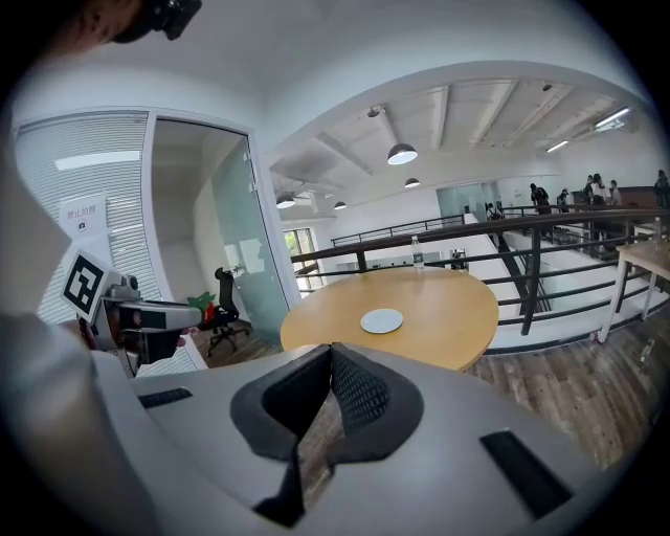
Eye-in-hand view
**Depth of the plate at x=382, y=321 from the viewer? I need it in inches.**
Around 21.7 in

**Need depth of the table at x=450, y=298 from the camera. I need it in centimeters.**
Around 55.8 cm

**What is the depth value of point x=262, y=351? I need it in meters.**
Around 1.725 m

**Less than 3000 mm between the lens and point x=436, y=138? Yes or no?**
No

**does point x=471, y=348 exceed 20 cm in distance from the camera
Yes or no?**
Yes

